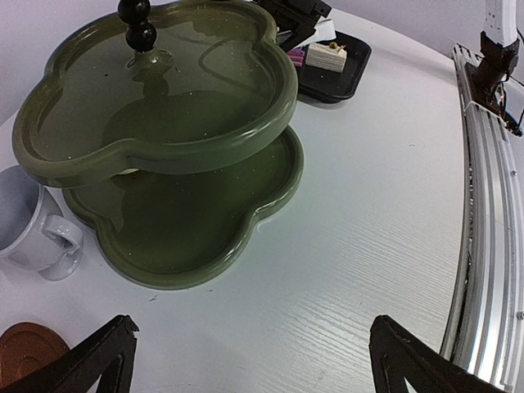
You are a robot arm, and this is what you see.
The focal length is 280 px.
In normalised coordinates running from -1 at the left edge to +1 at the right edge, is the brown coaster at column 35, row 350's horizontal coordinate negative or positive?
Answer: Negative
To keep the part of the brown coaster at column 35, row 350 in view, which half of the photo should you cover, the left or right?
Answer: Right
